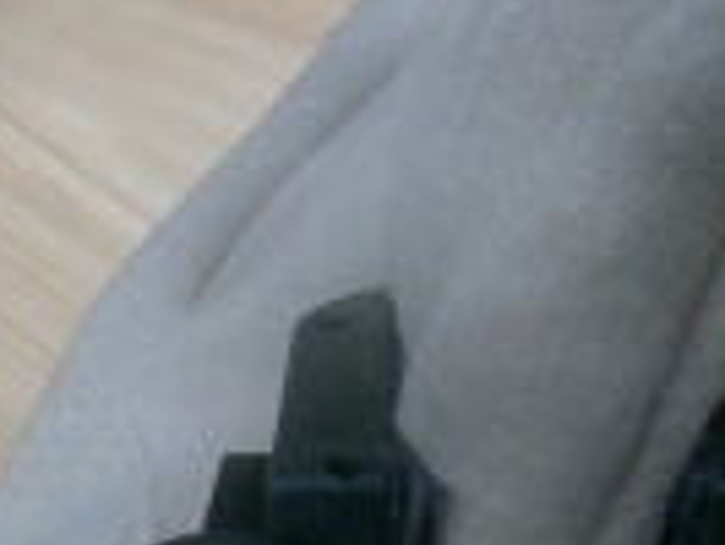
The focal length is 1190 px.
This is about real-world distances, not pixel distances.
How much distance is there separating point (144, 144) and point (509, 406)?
188 millimetres

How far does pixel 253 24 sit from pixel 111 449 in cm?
15.1

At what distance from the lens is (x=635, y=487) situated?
0.080 m

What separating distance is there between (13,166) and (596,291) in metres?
0.206

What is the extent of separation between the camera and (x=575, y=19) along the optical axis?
0.082 m

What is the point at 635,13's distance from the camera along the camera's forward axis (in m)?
0.080

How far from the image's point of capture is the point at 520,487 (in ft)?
0.257

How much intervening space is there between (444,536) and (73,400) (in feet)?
0.251

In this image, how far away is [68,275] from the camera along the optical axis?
0.239 m

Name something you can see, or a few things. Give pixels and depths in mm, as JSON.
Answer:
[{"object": "glove", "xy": [645, 100], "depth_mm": 76}]

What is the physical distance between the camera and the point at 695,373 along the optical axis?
80mm

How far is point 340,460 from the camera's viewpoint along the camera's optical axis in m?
0.078

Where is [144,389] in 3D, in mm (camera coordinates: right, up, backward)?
(-26, -14, -140)

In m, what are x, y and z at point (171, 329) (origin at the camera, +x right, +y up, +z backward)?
(-0.023, -0.007, -0.144)

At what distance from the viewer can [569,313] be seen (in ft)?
0.253
